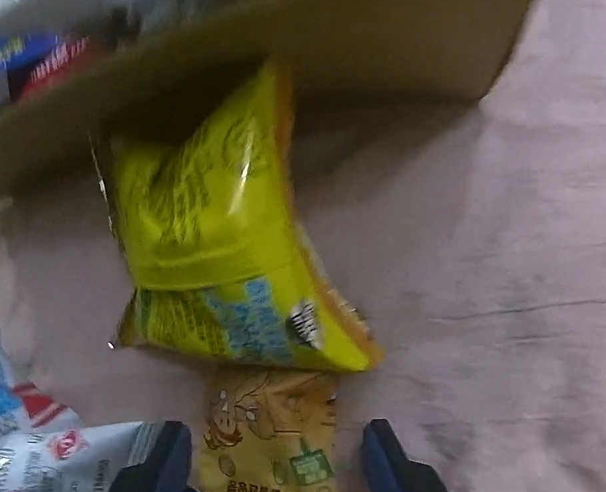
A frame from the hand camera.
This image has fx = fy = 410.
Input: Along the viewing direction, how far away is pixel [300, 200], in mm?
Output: 145
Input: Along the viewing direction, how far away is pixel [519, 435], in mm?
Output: 100
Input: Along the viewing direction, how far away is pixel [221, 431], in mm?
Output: 122
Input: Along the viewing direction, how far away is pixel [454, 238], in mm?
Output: 126
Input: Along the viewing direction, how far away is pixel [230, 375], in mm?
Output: 126
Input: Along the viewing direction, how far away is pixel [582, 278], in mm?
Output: 109
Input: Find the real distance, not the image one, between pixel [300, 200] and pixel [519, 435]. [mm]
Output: 106
